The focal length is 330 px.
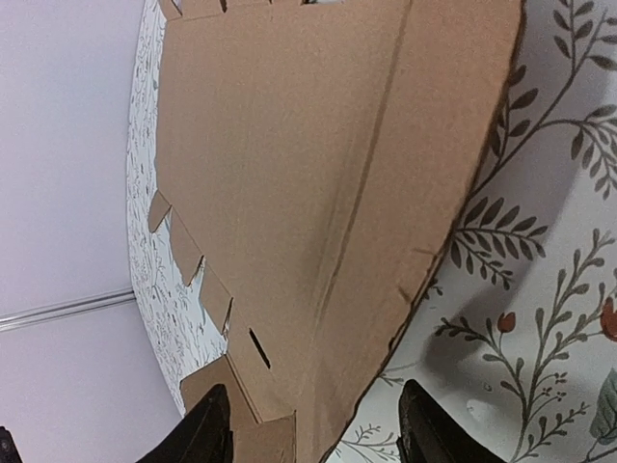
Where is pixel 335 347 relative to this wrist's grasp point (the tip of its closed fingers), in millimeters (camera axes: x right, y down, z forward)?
(9, -4, 35)

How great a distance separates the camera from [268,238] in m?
0.16

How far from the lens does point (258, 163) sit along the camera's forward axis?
15.9 cm

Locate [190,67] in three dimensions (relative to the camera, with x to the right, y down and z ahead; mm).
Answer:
(-92, -125, 220)

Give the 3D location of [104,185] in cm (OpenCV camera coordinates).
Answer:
(-40.1, -8.6, 55.3)

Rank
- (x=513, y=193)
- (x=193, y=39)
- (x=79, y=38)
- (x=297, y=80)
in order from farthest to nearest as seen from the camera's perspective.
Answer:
1. (x=79, y=38)
2. (x=193, y=39)
3. (x=297, y=80)
4. (x=513, y=193)

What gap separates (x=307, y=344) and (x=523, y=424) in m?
0.10

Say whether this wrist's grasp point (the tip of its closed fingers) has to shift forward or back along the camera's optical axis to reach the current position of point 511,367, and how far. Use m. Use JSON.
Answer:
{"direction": "back", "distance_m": 0.018}

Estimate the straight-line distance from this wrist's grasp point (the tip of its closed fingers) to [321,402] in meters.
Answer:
0.05

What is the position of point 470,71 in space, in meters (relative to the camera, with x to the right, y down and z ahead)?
(0.038, -0.037, 0.065)

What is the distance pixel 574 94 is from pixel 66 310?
1002 mm

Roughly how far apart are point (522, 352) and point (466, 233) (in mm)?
37

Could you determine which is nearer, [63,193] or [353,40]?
[353,40]

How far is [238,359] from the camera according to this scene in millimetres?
215

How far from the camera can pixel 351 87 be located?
0.10m

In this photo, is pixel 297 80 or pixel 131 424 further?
pixel 131 424

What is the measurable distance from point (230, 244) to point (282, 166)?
0.08m

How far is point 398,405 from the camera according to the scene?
11.2 centimetres

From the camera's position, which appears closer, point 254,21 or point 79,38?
point 254,21

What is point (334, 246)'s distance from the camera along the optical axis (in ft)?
0.39

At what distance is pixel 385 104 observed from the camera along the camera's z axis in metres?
0.09

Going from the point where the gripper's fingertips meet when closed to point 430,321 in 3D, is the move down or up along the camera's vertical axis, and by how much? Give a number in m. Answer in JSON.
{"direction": "up", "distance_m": 0.024}

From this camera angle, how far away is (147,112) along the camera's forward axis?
1.165 ft

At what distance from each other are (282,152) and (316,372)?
100mm

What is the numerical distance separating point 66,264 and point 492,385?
83.7 cm

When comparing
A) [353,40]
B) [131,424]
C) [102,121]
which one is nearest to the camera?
[353,40]

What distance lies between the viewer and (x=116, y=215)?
62.4cm
